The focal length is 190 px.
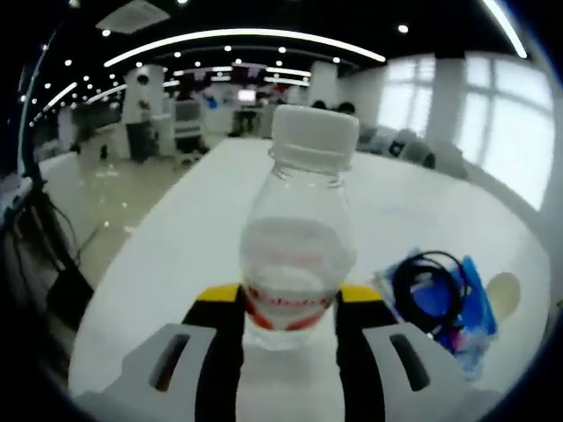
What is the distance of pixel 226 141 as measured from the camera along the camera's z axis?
0.806m

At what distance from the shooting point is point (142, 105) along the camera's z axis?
6.361ft

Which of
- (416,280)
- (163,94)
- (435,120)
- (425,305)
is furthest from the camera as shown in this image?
(163,94)

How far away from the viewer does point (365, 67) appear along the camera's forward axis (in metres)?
3.997

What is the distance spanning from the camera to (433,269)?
187 millimetres

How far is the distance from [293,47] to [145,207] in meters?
5.135

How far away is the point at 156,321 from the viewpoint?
0.126 metres

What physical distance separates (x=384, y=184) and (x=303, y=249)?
1.863 ft

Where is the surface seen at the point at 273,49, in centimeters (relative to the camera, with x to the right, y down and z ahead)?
(-41.1, -435.9, 380.9)

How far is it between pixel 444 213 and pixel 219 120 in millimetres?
4930

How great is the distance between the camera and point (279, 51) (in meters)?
3.892

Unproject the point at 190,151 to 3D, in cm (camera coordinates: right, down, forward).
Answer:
(-150.4, -85.5, 252.0)

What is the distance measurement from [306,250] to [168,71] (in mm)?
6357

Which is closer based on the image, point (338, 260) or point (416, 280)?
point (338, 260)

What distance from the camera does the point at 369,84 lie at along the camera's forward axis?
3964 millimetres

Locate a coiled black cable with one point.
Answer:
[428, 290]

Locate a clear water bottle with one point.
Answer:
(299, 255)

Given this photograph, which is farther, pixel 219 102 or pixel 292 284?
pixel 219 102

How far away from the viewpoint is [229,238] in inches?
10.06

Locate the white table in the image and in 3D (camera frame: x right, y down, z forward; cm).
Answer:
(185, 255), at (-13.5, 6.3, 21.3)

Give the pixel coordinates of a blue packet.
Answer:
(466, 303)
